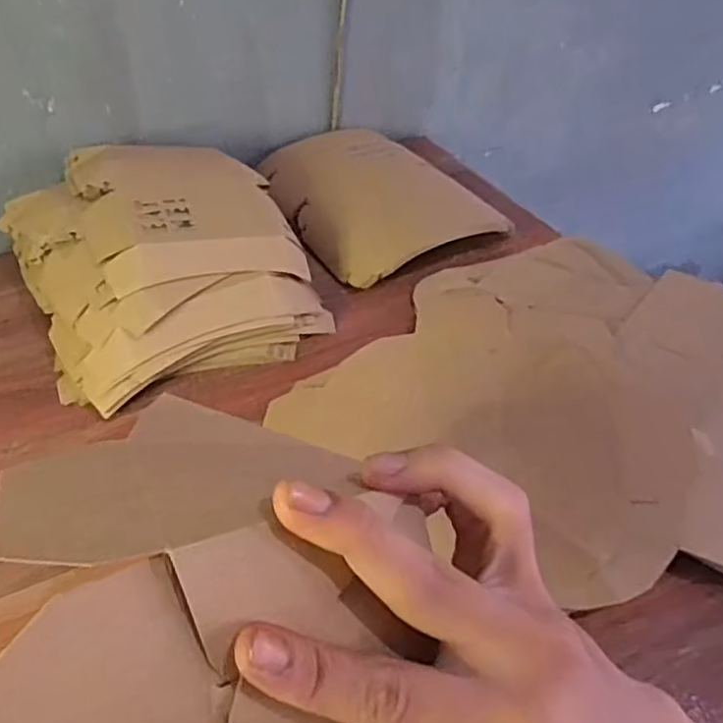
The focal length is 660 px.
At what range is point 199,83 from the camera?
29.91 inches

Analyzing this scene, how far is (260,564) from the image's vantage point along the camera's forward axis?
186 mm

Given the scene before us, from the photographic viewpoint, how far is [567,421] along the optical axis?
51.3 centimetres

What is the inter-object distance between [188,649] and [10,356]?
0.55m

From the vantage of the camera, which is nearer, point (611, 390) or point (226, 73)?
point (611, 390)

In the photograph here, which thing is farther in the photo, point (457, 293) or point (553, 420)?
point (457, 293)

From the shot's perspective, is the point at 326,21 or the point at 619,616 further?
the point at 326,21

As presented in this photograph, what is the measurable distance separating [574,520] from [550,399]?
0.10m

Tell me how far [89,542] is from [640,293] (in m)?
0.56

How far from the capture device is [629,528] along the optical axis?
44.7cm

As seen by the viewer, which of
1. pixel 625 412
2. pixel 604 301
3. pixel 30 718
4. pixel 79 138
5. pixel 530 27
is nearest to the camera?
pixel 30 718

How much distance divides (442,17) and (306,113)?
216 mm

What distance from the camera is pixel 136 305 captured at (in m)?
0.55

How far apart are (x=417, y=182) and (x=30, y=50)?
44.3 cm

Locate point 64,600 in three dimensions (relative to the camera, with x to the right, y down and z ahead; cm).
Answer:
(-7.5, 6.0, 16.3)

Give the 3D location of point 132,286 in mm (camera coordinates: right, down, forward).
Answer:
(-201, -66, 554)

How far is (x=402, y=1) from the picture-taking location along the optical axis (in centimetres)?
80.8

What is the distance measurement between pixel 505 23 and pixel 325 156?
33.3 centimetres

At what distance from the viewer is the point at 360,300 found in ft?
2.21

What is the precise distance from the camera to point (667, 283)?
623mm

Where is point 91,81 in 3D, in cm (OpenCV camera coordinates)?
(-30.4, -31.5, 70.3)

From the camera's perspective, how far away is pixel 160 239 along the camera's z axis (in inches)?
22.68

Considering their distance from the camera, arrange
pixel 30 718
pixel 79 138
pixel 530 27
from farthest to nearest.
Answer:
1. pixel 530 27
2. pixel 79 138
3. pixel 30 718
